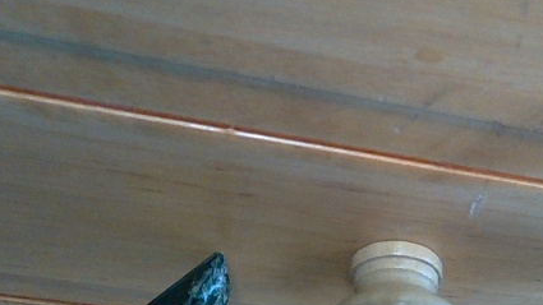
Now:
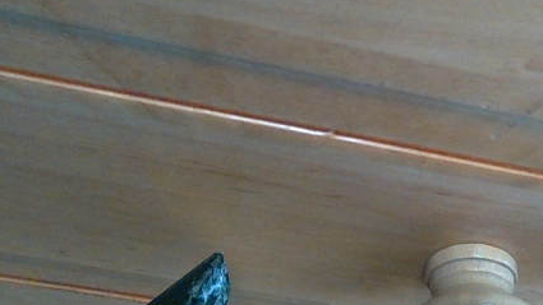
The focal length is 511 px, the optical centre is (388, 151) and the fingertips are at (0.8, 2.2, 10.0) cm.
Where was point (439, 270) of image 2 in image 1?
[360, 268]
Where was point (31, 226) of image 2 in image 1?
out of view
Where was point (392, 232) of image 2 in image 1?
[311, 231]
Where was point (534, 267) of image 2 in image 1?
[460, 264]
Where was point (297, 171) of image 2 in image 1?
[202, 169]
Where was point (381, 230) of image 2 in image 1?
[299, 229]
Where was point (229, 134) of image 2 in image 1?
[125, 132]
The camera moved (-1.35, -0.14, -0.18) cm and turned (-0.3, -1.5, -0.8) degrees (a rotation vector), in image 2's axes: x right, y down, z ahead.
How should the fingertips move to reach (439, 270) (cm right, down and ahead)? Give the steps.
In image 1: (360, 268)
Lens distortion: small
With the camera's turn undone = (360, 268) rotated by (0.3, 1.5, 0.8) degrees = (372, 265)
Shift in x = 372 - 439 = -67 px
Pixels from centre = 372 - 388 = -16 px
Depth = (focal length * move right - pixels from centre * move ahead) / shift = (511 * (-1.35) - (-16) * (-0.18)) / (-67) = (-689.85 - 2.88) / (-67) = -692.73 / (-67) = 10.3 cm
Right of the camera = (x - centre x) * depth / focal length = (439 - 388) * 10.3 / 511 = 1.0 cm
Down from the camera = (y - centre y) * depth / focal length = (270 - 151) * 10.3 / 511 = 2.4 cm
Offset = (right, down, depth) - fingertips = (1.0, 2.4, 10.3) - (0.8, 2.2, 10.0) = (0.2, 0.2, 0.3) cm
If I closed now, would that point be between the fingertips? yes
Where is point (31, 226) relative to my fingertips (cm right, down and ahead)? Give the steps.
In image 1: out of view, so can't triangulate
Estimated depth ≈ 10.4 cm
Right of the camera = (x - centre x) * depth / focal length = (31 - 388) * 10.4 / 511 = -7.3 cm
Down from the camera = (y - centre y) * depth / focal length = (226 - 151) * 10.4 / 511 = 1.5 cm
Offset = (right, down, depth) - fingertips = (-7.3, 1.5, 10.4) - (0.8, 2.2, 10.0) = (-8.1, -0.7, 0.4) cm
If I closed now, would that point be between the fingertips? no
